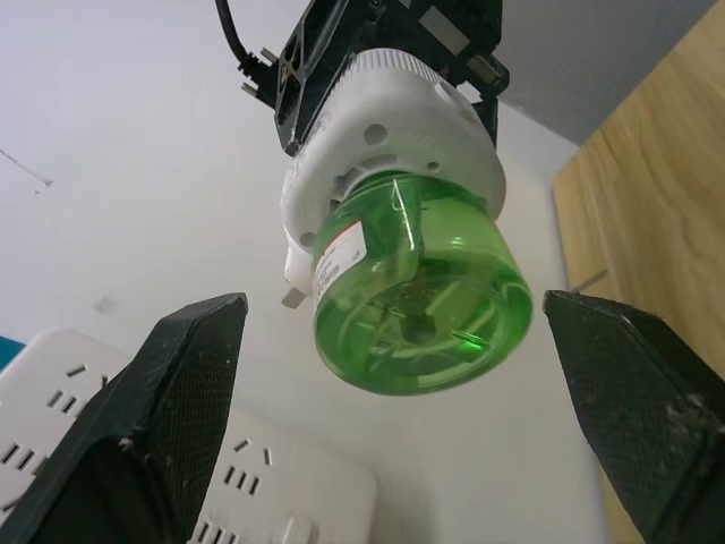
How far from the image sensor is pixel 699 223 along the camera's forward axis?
1.092ft

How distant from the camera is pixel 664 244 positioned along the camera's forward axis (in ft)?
1.178

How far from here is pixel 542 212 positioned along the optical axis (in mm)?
605

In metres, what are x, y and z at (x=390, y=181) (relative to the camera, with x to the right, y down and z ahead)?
(0.007, -0.021, 0.108)

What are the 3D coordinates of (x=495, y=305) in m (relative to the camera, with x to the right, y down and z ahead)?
(0.031, 0.008, 0.103)

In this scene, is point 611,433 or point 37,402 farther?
point 37,402

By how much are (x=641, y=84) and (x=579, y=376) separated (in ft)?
1.783

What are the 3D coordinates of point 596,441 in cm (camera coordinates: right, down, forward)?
(4.4, 3.2, 8.3)

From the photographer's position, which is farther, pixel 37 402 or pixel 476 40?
pixel 37 402

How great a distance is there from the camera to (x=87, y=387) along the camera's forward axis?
246 mm

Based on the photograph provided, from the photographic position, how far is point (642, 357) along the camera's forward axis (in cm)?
6.9

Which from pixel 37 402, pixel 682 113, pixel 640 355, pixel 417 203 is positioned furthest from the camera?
pixel 682 113

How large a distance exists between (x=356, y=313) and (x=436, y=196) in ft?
0.109

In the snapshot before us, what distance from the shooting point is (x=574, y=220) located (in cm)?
51.9

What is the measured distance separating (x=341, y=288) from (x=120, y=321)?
250 millimetres

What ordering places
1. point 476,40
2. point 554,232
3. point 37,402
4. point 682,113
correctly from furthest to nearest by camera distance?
point 554,232 → point 682,113 → point 37,402 → point 476,40

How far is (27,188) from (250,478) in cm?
28.6

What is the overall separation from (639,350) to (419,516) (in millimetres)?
248

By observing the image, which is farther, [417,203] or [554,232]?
[554,232]

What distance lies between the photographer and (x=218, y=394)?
8.2 centimetres

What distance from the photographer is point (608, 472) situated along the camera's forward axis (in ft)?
0.259

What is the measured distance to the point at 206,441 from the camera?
0.248 feet

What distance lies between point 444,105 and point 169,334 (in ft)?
0.267
